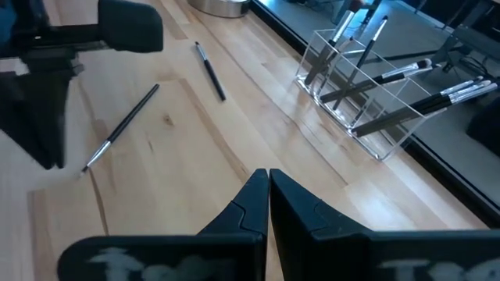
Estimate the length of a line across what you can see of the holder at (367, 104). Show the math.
Physical size: about 17.7 cm
Opposite edges: (309, 44), (411, 133)
Size in the image = sqrt((411 - 309)^2 + (133 - 44)^2) = 135 px
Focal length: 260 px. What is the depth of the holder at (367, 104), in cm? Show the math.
Depth = focal length * physical size / size in the image = 260 * 17.7 / 135 = 34.1 cm
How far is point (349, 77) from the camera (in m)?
0.32
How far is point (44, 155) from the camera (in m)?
0.18
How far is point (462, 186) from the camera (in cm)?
30.2
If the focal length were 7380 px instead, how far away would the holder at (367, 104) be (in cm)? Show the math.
Depth = focal length * physical size / size in the image = 7380 * 17.7 / 135 = 967.6 cm
